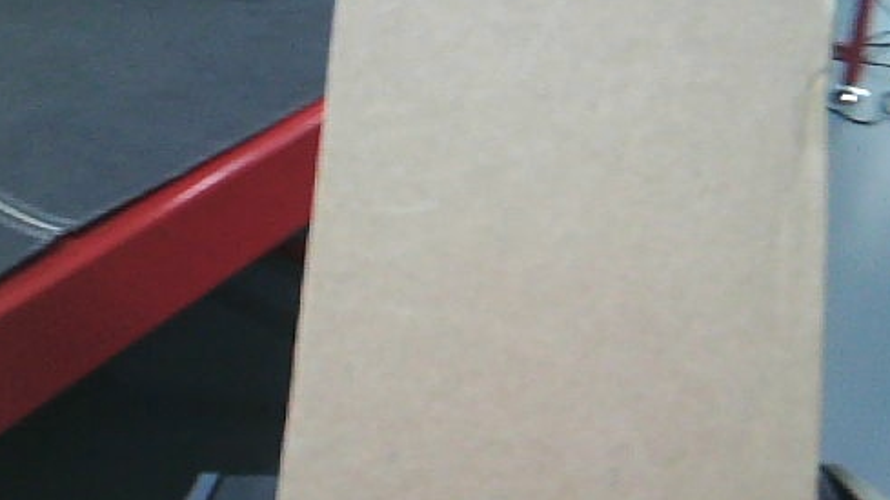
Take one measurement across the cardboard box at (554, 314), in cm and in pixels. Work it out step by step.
Real span ≈ 4.9 cm
Endpoints: (303, 306), (822, 324)
Span in the image = √((822 - 303)² + (324 - 306)²) = 519 px
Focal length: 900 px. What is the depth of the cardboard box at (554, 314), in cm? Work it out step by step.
Distance from the camera = focal length × real span / span in the image = 900 × 4.9 / 519 = 8.5 cm
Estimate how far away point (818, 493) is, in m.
0.09
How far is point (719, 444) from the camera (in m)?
0.08
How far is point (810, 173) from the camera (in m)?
0.09
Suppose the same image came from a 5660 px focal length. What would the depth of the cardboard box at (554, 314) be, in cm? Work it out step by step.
Distance from the camera = focal length × real span / span in the image = 5660 × 4.9 / 519 = 53.4 cm
